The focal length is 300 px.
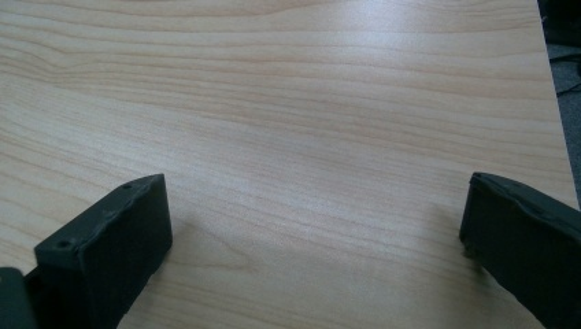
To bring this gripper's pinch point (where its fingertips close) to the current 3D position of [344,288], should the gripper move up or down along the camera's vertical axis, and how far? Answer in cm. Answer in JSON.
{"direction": "down", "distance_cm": 3.0}

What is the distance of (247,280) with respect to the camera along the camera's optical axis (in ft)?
0.31

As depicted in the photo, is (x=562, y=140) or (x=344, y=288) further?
(x=562, y=140)

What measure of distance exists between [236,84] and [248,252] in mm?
72

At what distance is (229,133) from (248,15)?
2.70 inches

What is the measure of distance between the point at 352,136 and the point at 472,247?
2.15 inches

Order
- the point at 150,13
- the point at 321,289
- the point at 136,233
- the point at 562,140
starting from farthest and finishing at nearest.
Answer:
1. the point at 150,13
2. the point at 562,140
3. the point at 321,289
4. the point at 136,233

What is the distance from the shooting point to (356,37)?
0.460 feet

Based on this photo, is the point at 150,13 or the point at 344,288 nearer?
the point at 344,288

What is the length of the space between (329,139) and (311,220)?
0.109ft

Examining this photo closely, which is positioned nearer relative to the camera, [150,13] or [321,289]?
[321,289]

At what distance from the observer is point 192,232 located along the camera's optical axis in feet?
0.33

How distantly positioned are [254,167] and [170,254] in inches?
1.62

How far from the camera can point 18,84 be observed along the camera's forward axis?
0.431 feet

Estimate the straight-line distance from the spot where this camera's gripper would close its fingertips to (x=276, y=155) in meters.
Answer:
0.02

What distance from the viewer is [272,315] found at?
0.295 feet

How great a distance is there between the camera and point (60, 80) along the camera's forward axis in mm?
132

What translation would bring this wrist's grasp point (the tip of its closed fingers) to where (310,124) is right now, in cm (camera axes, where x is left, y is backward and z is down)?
(0.1, -0.7, -2.5)

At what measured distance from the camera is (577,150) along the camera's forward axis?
3.258 feet

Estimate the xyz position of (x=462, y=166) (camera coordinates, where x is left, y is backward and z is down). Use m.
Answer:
(-0.064, -0.110, 0.000)

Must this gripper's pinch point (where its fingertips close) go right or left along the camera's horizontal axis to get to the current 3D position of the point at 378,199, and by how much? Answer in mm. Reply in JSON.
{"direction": "right", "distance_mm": 23}

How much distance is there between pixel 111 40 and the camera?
0.465ft

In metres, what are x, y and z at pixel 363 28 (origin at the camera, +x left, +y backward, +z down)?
(-0.036, -0.143, -0.066)

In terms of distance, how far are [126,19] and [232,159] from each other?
99mm

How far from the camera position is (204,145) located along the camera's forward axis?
11.6cm

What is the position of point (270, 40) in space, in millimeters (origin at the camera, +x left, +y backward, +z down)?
(9, -140, -59)

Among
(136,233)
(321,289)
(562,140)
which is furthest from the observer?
(562,140)
